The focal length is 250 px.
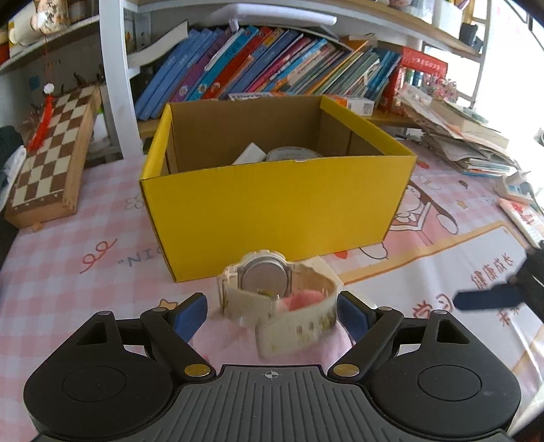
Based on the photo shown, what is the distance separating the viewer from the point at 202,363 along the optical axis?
62 mm

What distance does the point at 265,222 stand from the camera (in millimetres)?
209

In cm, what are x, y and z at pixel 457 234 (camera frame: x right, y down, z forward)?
(27.7, -0.1, 30.8)

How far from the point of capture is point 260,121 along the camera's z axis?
1.150 feet

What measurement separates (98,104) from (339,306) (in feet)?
1.785

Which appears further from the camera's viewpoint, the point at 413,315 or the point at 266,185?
the point at 413,315

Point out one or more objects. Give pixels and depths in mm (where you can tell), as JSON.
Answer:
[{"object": "cream wristwatch", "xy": [268, 289]}, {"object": "pink plush toy", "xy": [237, 340]}, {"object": "chessboard", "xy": [47, 159]}, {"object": "yellow cardboard box", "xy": [272, 207], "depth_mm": 200}]

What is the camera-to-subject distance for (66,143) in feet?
0.947

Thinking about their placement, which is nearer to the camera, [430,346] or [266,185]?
[430,346]

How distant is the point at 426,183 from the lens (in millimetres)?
406

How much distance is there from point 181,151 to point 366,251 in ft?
0.960

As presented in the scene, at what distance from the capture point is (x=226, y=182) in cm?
17.2

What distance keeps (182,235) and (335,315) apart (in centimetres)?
13.3

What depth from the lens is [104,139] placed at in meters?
0.437

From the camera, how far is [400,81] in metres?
0.542

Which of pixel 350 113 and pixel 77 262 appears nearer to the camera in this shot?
pixel 77 262

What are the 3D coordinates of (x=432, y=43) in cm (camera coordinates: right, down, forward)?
(51.0, -61.1, 51.3)

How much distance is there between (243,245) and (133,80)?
1.506 feet
